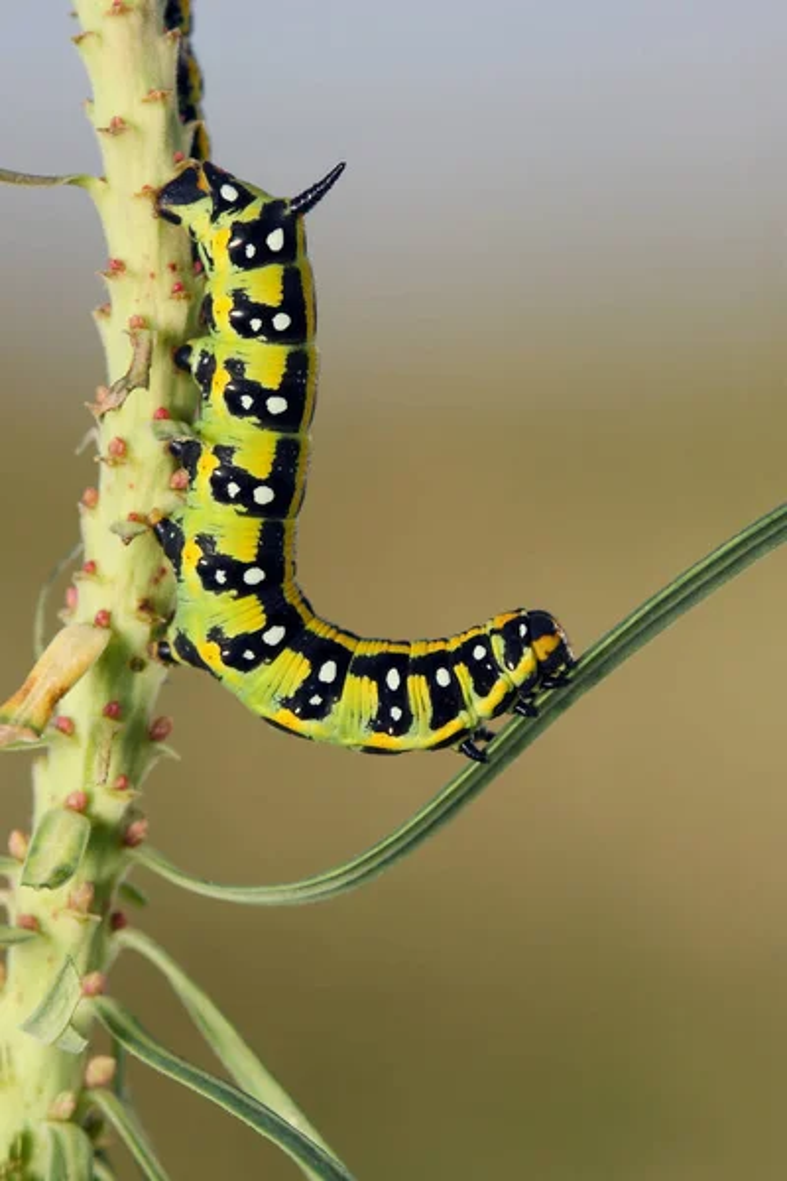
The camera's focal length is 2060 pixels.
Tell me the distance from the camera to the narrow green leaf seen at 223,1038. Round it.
0.19 m.
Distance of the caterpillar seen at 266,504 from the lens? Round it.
0.21 m.
